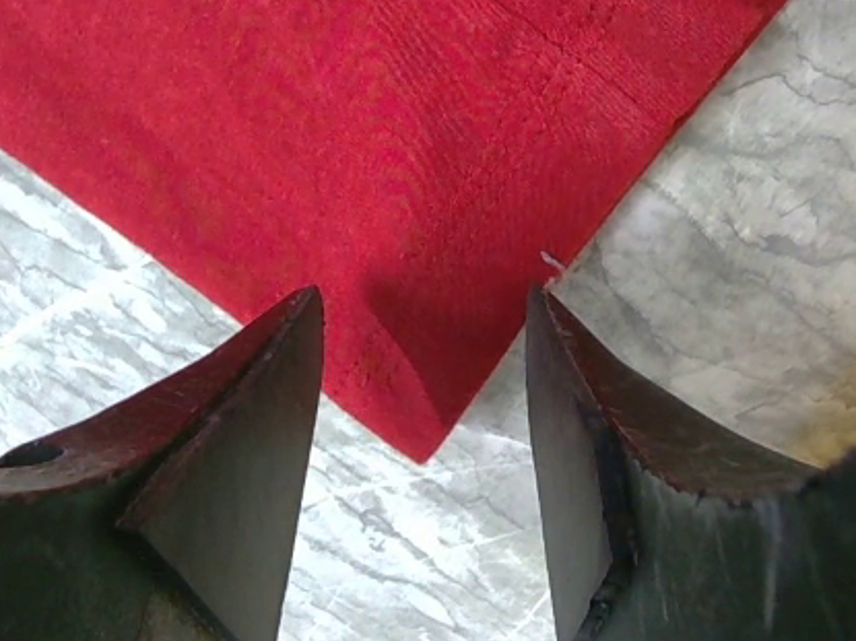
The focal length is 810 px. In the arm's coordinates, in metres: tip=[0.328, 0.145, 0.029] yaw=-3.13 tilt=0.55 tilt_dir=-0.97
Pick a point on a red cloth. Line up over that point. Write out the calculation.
Red cloth: pixel (343, 5)
Going straight down, the gripper lands at: (450, 265)
Gap right in the image ≈ -0.019 m
Gap up in the image ≈ 0.051 m
Image right, in the arm's axes = (cos(yaw), sin(yaw)) = (cos(-3.13), sin(-3.13)) = (-1.000, -0.012)
Image up, in the arm's axes = (-sin(yaw), cos(yaw)) = (0.012, -1.000)
Move = gap right × image right + gap up × image up = -0.019 × (-1.000, -0.012) + 0.051 × (0.012, -1.000) = (0.020, -0.051) m
Goal = tip + move = (0.328, 0.145) + (0.020, -0.051) = (0.348, 0.094) m
Length of the move = √(0.020² + (-0.051)²) = 0.055 m
Lined up to begin with (within 0.02 m)? 0.055 ≥ 0.02, so no
